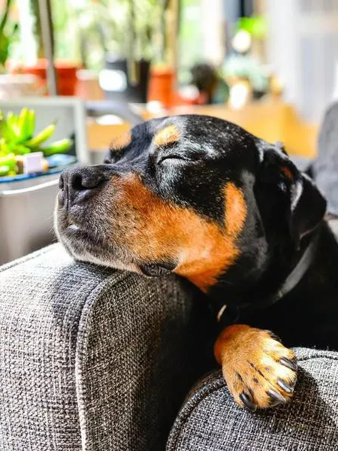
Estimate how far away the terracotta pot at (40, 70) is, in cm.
258.4
